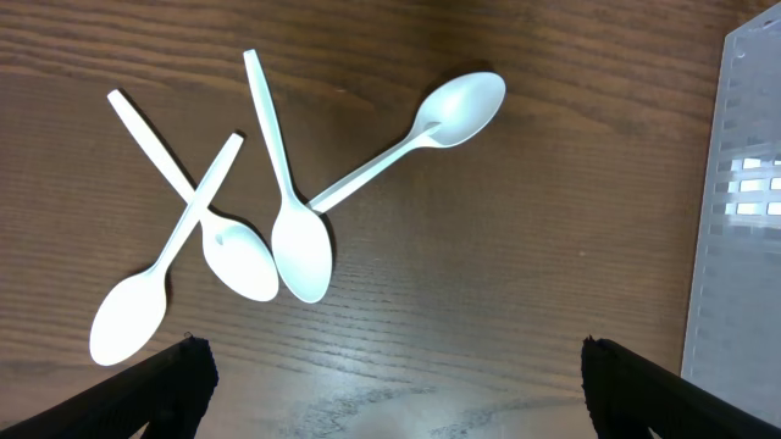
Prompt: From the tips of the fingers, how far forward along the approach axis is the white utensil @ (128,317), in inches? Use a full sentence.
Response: Depth-wise, along the approach, the white utensil @ (128,317) lies in front of the fingers by 5.1in.

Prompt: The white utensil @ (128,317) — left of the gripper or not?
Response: Yes.

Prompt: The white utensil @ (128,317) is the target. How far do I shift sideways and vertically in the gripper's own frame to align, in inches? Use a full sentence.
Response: The alignment correction needed for the white utensil @ (128,317) in the end effector's frame is 6.7in to the left and 3.8in down.

